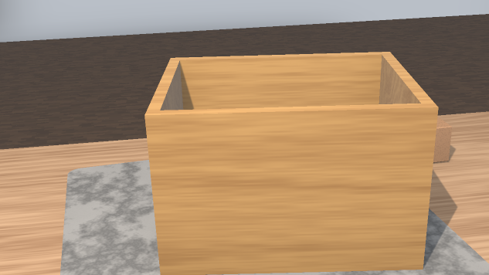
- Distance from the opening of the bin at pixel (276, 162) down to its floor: 4 in
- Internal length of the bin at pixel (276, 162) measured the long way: 6 in
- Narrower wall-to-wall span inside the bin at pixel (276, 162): 5 in
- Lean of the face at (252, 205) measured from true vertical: 0 deg
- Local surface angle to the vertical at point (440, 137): 0 deg
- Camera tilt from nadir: 68 deg
